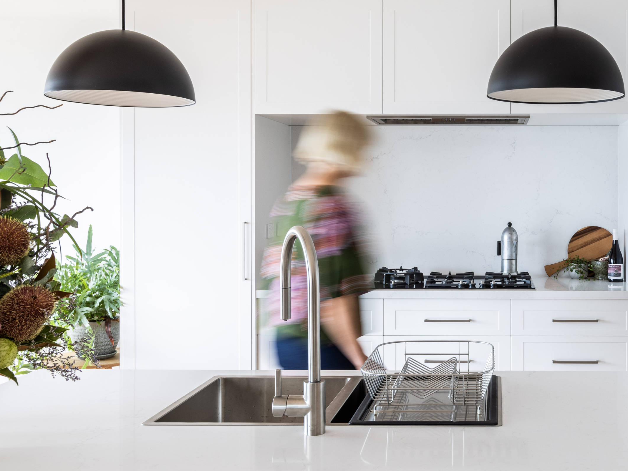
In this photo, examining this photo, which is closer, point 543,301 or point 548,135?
point 543,301

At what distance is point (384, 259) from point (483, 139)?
906 mm

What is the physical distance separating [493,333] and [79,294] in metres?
2.27

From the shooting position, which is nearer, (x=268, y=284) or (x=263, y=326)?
(x=268, y=284)

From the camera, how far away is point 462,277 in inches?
125

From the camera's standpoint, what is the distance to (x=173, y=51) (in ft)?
9.85

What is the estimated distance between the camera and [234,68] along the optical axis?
2970 mm

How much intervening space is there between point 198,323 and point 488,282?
1.48 m

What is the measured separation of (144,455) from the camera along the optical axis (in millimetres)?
1037

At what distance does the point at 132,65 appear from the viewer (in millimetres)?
1457

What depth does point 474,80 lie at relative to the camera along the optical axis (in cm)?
288

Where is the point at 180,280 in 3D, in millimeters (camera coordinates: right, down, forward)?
(-679, 232, 3016)

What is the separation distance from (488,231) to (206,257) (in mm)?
1625

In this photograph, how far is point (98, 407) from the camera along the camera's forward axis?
1.33 meters

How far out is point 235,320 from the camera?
2991mm

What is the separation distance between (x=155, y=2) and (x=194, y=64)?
37cm

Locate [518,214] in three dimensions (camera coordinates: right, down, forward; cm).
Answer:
(119, -12, 340)

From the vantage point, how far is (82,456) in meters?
1.05

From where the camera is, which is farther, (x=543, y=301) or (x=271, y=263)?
(x=543, y=301)

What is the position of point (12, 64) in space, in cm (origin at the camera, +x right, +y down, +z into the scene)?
(-195, -110, 386)

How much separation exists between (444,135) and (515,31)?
2.43 ft

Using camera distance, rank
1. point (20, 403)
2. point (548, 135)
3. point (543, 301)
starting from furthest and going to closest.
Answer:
point (548, 135), point (543, 301), point (20, 403)

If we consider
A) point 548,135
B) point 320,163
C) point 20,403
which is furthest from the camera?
point 548,135
